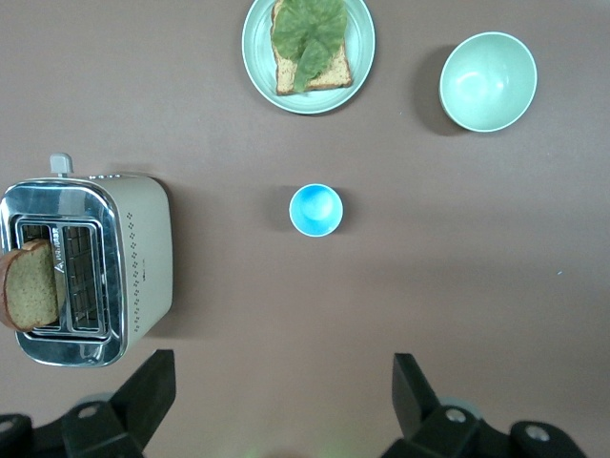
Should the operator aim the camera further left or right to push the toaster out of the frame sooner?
Right.
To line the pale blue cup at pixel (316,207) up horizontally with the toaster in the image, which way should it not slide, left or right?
Right.
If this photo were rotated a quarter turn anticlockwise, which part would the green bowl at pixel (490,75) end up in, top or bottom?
Top.
